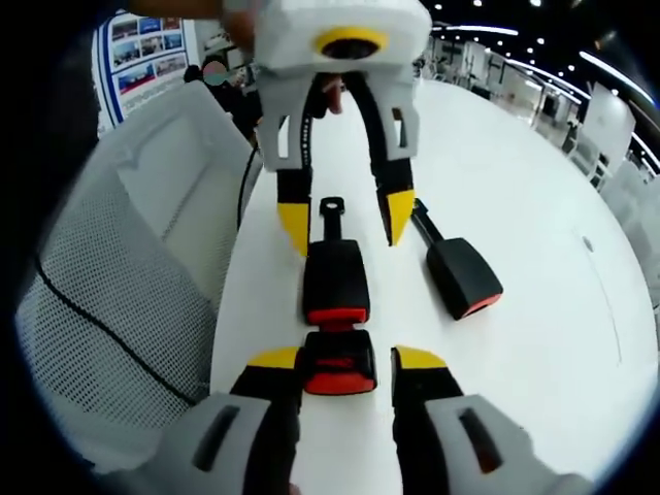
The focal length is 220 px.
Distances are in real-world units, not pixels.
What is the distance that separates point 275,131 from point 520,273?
28.1 cm

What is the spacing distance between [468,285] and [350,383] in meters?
0.121

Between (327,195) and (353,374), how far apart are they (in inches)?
8.35

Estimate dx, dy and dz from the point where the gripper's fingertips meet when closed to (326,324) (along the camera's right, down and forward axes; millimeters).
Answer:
(-12, -8, 29)

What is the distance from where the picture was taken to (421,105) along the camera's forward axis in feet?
1.855

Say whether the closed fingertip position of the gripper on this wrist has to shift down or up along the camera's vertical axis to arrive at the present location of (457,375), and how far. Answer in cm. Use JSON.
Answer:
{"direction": "down", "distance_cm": 4.1}

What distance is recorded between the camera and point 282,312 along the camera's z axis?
7.09 inches

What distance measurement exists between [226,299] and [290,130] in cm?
16.1

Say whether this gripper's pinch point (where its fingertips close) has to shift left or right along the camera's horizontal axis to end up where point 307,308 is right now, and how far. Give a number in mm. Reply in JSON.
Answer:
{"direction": "left", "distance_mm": 25}

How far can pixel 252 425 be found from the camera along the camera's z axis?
0.150 feet

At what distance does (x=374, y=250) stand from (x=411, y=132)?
124 mm

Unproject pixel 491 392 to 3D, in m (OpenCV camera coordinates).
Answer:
(0.133, 0.122, 0.123)

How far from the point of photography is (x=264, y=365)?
82 mm

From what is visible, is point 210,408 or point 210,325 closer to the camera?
point 210,408

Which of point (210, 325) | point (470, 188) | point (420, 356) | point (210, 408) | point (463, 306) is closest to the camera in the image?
point (210, 408)

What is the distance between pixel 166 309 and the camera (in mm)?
154

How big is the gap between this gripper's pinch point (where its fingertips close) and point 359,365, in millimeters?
15

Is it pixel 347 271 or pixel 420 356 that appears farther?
pixel 347 271

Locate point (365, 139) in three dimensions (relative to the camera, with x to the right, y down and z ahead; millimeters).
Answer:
(53, -212, 371)

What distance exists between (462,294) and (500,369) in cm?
8.8

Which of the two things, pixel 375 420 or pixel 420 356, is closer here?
pixel 420 356

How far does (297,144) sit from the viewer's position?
0.116 metres

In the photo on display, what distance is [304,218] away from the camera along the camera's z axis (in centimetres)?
14.2

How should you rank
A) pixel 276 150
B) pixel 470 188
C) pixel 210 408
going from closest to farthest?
pixel 210 408
pixel 276 150
pixel 470 188

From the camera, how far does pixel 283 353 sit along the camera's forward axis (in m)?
0.096

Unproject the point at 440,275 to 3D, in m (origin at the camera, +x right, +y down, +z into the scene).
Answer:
(0.092, 0.021, 0.179)

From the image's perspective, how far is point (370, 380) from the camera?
12.2cm
